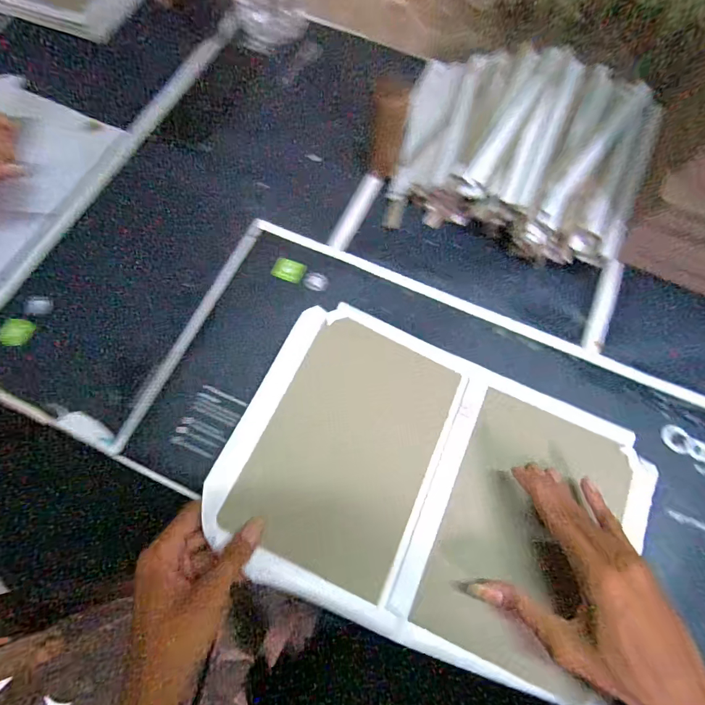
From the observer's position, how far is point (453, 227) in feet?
1.515

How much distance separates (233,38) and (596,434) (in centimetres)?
64.5

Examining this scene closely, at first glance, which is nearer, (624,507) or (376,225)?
(624,507)

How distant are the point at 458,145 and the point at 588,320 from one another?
23.3 cm

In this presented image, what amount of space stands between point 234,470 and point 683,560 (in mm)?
391

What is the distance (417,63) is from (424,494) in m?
0.534

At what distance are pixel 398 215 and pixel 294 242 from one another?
4.74 inches

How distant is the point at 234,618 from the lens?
1.294ft

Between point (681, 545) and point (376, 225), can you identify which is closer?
point (681, 545)

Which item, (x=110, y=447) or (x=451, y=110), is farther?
(x=451, y=110)

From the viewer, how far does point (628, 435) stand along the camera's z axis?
1.285 ft

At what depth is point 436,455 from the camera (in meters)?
0.387

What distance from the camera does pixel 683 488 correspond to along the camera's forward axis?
0.379 meters

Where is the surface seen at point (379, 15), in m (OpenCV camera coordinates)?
(0.038, -0.468, 0.587)

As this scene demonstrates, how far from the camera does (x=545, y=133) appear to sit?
445 millimetres

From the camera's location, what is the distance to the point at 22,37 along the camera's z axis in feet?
1.857

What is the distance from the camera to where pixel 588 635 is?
0.291 meters

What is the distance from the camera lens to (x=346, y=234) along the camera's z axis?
0.472 meters

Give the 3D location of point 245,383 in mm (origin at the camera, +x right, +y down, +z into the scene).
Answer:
(-106, 30, 417)

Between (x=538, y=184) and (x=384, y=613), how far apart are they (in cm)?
42.3

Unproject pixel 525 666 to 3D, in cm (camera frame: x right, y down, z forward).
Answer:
(13.6, 24.7, 33.3)
